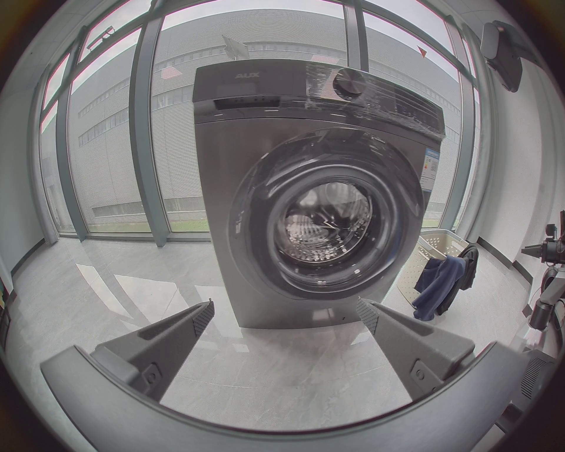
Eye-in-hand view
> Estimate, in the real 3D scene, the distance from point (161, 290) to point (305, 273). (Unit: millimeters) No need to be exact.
829
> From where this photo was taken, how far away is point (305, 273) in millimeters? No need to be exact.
436
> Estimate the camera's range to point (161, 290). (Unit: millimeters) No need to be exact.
693
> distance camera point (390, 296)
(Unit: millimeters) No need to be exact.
691
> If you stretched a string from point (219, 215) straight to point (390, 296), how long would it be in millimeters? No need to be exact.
922
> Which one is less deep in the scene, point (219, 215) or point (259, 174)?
point (259, 174)
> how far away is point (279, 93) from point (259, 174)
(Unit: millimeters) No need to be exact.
147
